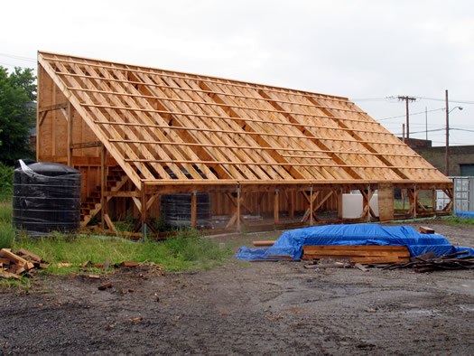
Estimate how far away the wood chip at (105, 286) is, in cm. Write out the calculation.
Edges: (97, 288), (112, 284)
Actual size: about 21.5 cm
Apparent size = sqrt((112 - 97)^2 + (288 - 284)^2) = 16 px
Focal length: about 500 px
Distance = focal length * actual size / apparent size = 500 * 21.5 / 16 = 671.9 cm
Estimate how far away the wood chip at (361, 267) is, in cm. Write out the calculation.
Edges: (354, 263), (367, 271)
Actual size: about 28.2 cm
Apparent size = sqrt((367 - 354)^2 + (271 - 263)^2) = 15 px
Distance = focal length * actual size / apparent size = 500 * 28.2 / 15 = 940.0 cm
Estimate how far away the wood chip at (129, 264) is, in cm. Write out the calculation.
Edges: (120, 264), (138, 264)
Actual size: about 32.7 cm
Apparent size = 138 - 120 = 18 px
Distance = focal length * actual size / apparent size = 500 * 32.7 / 18 = 908.3 cm
